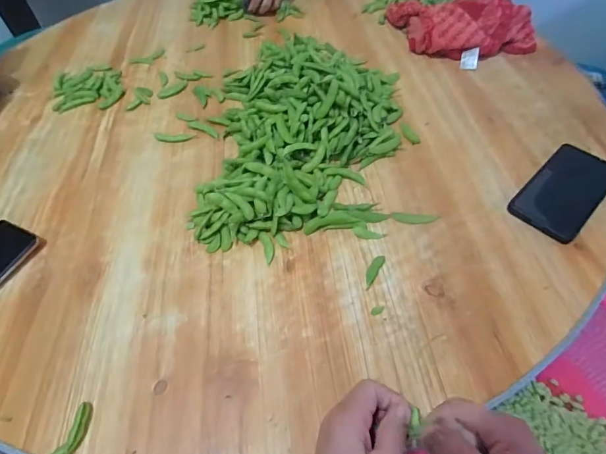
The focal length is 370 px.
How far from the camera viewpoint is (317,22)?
81.0cm

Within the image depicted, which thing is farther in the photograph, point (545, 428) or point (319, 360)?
point (545, 428)

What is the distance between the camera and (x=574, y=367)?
0.637 meters

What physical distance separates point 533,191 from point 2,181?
75.3 centimetres

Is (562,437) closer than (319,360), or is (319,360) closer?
(319,360)

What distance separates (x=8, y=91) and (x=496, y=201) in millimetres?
870

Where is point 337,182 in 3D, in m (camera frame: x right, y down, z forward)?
(0.048, -0.063, 0.516)

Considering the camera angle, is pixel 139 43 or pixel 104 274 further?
pixel 139 43

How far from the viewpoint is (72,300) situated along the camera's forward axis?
43.2cm

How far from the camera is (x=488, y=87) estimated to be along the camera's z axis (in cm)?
64.2

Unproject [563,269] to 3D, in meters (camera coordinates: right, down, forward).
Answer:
(0.292, 0.047, 0.429)

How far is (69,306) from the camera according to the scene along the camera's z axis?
0.427 metres

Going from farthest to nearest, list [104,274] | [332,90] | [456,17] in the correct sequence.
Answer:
[456,17] > [332,90] > [104,274]

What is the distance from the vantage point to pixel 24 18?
1.268 metres

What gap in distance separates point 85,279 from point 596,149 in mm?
712

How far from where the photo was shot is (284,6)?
2.747 feet

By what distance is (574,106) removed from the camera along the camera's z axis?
0.602 metres

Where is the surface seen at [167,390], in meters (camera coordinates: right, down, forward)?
(-0.132, 0.159, 0.369)

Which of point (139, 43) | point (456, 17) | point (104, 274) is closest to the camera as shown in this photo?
point (104, 274)

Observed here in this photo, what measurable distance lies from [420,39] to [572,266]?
1.578ft

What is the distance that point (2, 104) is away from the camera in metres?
0.668

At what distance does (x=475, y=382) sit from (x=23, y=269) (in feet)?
1.713

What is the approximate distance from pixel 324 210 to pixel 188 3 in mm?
743
